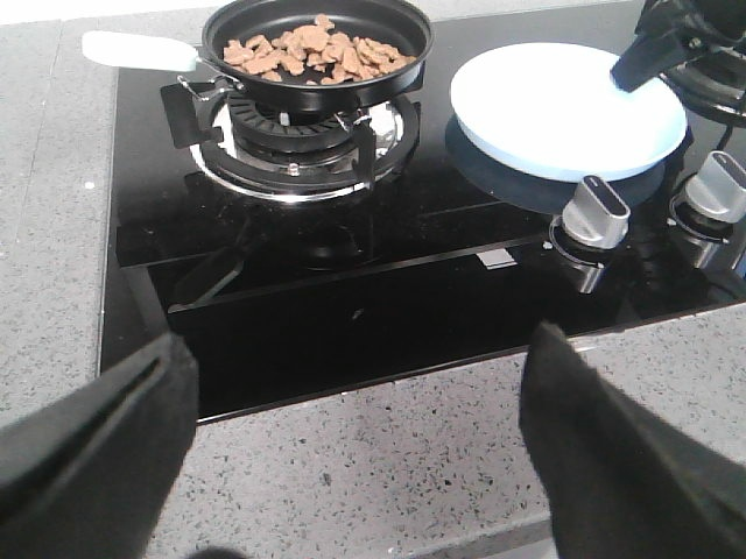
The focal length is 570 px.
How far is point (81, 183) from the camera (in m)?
0.429
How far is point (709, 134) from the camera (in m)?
0.478
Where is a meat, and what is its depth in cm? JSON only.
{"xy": [316, 49], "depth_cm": 41.1}
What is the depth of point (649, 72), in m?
0.468
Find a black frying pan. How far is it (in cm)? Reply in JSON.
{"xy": [251, 28], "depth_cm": 45.3}
